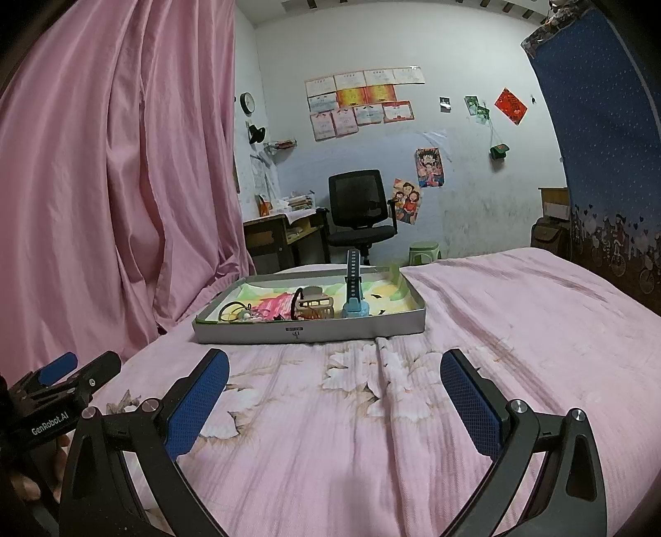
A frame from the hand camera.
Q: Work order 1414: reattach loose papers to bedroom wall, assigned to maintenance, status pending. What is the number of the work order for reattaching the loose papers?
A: The work order number is 1414.
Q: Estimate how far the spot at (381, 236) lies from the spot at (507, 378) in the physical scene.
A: about 1.56 m
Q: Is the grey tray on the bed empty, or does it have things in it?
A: The grey tray has several things in it.
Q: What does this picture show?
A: It shows a bedroom seen from behind black gripper jaws, with a grey tray of small items on a pink-covered bed, a pink curtain to the left, and a desk and black chair by a wall with papers stuck on it.
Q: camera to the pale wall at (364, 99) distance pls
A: about 1.89 m
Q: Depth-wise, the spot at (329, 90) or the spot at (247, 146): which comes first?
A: the spot at (247, 146)
